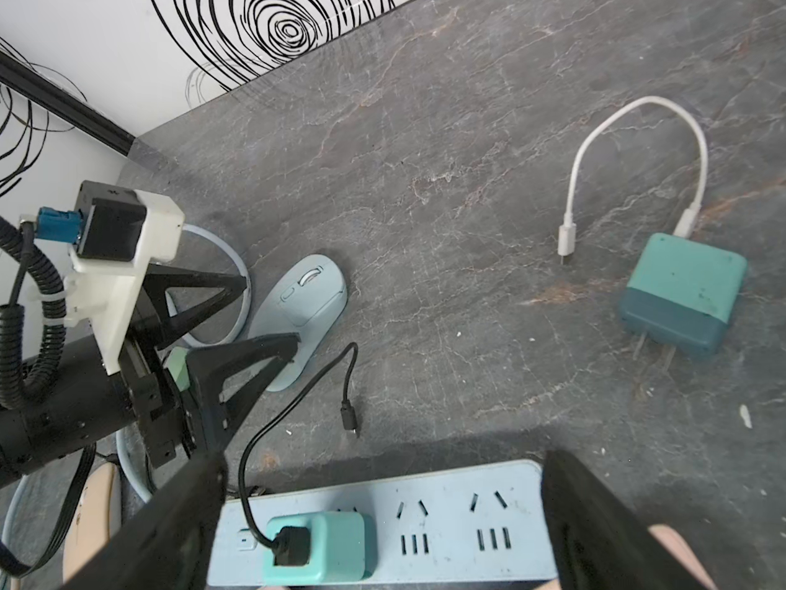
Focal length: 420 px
Q1. How far ahead of your fingertips is the pale blue wireless mouse at <302, 307>, counting only the way the gripper faces?
A1. 19.9cm.

Q2. What's the distance between the gripper's fingertips and the teal plug block at <687, 278>?
A2. 18.0cm.

Q3. So if I just push forward from here, do I pass within 4.8cm of the pale blue wireless mouse at <302, 307>? Yes or no?
A3. No.

